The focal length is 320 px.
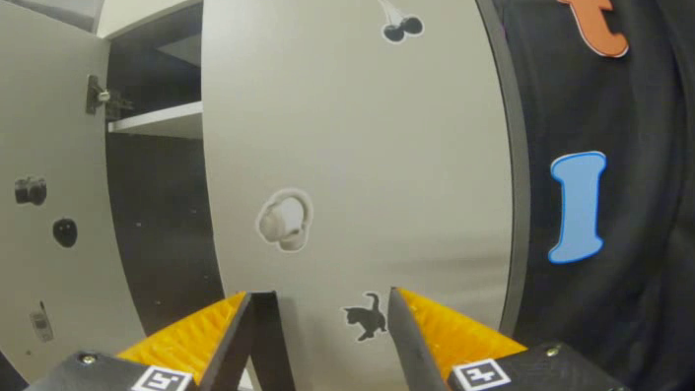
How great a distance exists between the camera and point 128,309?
1.184ft

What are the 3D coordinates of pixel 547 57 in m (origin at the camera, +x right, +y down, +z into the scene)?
(0.474, -0.338, 0.555)

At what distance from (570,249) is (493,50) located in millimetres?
634

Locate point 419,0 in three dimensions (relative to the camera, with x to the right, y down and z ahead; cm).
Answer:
(6.5, -17.9, 20.9)

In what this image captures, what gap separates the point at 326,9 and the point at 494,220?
0.231 meters

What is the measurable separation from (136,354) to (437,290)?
0.213 metres

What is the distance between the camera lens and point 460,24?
0.214 metres

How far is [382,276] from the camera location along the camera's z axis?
0.233 meters

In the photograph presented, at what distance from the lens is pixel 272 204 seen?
0.736ft

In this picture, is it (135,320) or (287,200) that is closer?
(287,200)

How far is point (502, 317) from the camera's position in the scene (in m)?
0.244

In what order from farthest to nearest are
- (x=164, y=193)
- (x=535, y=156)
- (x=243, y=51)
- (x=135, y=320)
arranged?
(x=535, y=156)
(x=164, y=193)
(x=135, y=320)
(x=243, y=51)

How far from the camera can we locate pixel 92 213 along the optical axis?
0.322 metres

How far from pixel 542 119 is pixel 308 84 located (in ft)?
2.010

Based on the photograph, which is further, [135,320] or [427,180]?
[135,320]

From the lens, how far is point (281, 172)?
8.73 inches

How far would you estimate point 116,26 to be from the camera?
316 mm

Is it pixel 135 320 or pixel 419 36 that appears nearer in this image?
pixel 419 36

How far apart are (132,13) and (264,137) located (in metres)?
0.370

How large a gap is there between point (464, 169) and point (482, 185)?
0.021 m

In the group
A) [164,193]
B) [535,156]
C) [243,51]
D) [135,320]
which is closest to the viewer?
[243,51]

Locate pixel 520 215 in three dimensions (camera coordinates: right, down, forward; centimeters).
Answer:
(14.3, 2.2, 23.3)

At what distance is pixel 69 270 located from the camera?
0.890 feet
